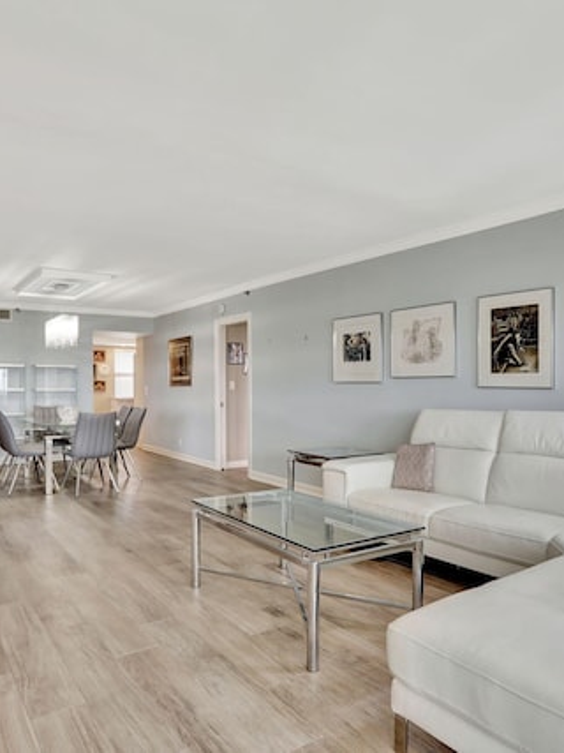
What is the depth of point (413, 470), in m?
3.889
